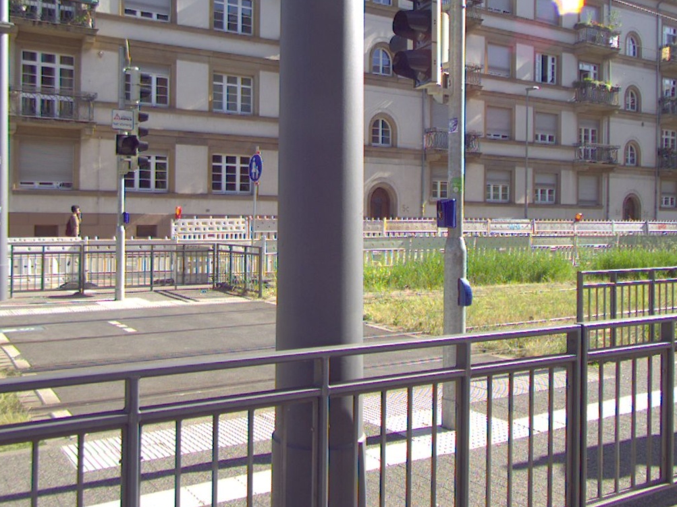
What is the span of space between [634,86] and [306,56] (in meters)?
43.8

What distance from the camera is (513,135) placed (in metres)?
35.6

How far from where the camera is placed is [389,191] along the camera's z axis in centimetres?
3134

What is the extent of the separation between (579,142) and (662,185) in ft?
27.5

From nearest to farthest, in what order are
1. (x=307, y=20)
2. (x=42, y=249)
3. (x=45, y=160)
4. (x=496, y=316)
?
1. (x=307, y=20)
2. (x=496, y=316)
3. (x=42, y=249)
4. (x=45, y=160)

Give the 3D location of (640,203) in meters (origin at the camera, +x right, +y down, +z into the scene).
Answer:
(18.47, -2.96, 42.13)

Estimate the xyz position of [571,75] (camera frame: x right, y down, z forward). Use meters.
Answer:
(13.07, -9.71, 38.04)

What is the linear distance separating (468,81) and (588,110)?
10.4 meters

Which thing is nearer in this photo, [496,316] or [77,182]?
[496,316]

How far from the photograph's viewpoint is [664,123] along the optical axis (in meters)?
43.6

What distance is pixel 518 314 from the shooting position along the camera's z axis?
10.1 metres

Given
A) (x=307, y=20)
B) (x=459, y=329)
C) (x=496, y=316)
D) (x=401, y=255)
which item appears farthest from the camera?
(x=401, y=255)

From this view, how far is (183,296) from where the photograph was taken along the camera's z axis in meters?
12.0

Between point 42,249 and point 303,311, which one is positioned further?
point 42,249

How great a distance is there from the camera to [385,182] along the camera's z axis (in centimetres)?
3114

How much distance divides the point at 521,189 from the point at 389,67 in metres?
32.6

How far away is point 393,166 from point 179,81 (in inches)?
432

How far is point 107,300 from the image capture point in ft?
37.0

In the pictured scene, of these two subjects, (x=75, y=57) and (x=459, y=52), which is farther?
(x=75, y=57)

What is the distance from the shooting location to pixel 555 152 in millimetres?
37579

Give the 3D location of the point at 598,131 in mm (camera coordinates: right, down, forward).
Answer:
(15075, -6887, 39574)

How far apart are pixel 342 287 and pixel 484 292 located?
2.81 meters

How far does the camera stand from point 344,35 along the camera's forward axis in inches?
99.5
